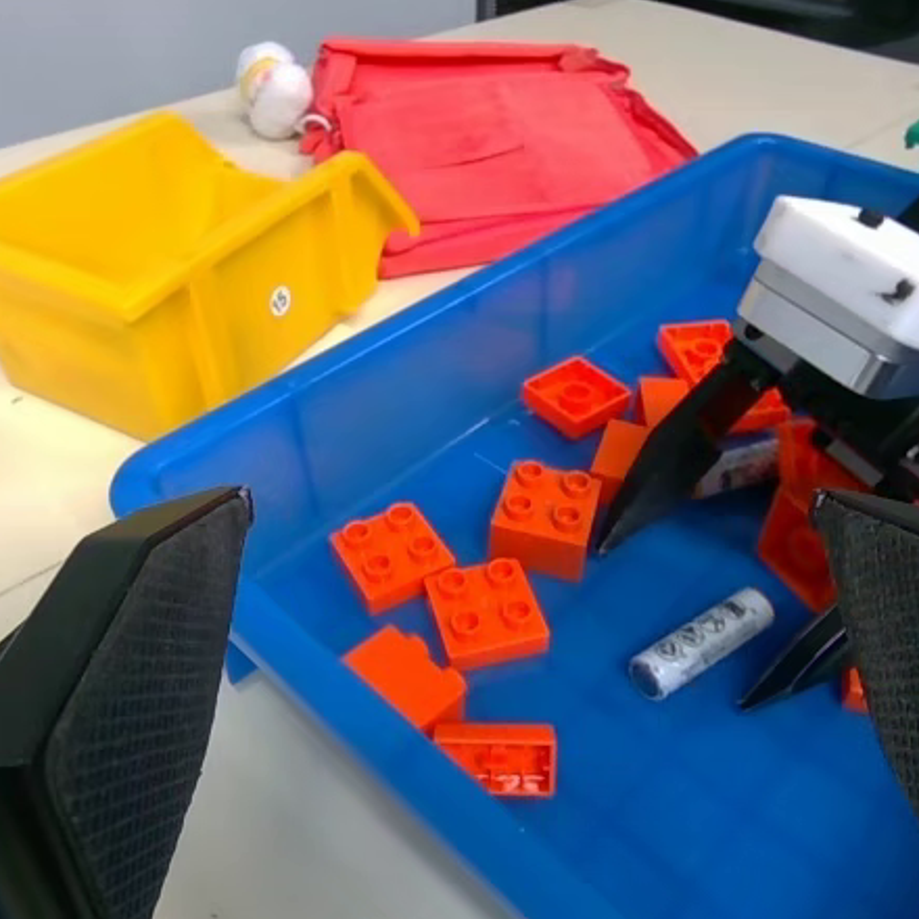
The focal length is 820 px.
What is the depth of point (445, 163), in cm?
48.1
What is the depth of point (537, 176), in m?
0.479
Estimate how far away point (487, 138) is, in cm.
50.4
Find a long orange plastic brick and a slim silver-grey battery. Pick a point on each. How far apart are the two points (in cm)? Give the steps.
Long orange plastic brick: pixel (389, 552), depth: about 25.4 cm
Slim silver-grey battery: pixel (688, 652), depth: about 22.7 cm
Offset in the image plane: about 8.9 cm
Depth offset = 25.4 - 22.7 = 2.7 cm
Straight-line distance = sqrt(offset in the image plane^2 + depth offset^2) = sqrt(8.9^2 + 2.7^2) = 9.3 cm
